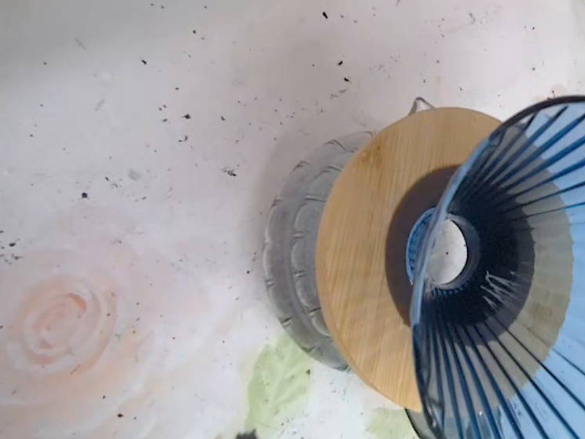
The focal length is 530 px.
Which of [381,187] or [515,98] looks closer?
[381,187]

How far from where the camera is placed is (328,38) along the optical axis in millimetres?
288

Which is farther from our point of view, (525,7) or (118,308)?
(525,7)

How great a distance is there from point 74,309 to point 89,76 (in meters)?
0.09

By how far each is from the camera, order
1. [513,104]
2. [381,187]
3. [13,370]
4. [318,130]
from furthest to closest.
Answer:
1. [513,104]
2. [318,130]
3. [13,370]
4. [381,187]

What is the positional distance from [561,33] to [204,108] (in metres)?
0.23

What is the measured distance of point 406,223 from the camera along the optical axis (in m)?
0.18

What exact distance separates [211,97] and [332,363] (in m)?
0.14

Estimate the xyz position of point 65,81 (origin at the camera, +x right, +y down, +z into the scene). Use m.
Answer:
(-0.092, -0.057, 0.265)

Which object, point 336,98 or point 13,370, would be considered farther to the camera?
point 336,98

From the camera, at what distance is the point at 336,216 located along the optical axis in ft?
0.56

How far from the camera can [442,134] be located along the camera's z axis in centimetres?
18.0

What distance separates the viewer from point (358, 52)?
0.956ft

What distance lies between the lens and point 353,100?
0.949 feet

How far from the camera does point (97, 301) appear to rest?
0.26 m

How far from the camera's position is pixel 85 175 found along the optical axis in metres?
0.27

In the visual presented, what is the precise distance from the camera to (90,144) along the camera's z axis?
10.46 inches

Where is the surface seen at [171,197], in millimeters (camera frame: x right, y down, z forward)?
(-51, -11, 271)

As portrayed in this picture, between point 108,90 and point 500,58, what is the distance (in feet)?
0.70

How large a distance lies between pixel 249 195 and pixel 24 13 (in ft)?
0.38

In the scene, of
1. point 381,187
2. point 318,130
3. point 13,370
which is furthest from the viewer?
point 318,130

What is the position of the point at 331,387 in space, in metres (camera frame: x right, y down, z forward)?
(0.022, 0.078, 0.280)
